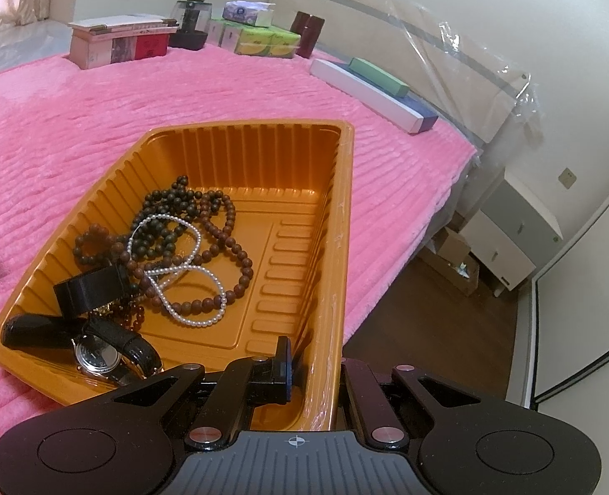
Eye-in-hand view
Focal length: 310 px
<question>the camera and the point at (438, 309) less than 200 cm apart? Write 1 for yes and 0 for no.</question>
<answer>1</answer>
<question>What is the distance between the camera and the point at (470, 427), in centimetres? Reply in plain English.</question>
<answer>The depth is 5.2 cm.</answer>
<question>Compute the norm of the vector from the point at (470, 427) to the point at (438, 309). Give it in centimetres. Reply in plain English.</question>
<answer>Roughly 123.4 cm.</answer>
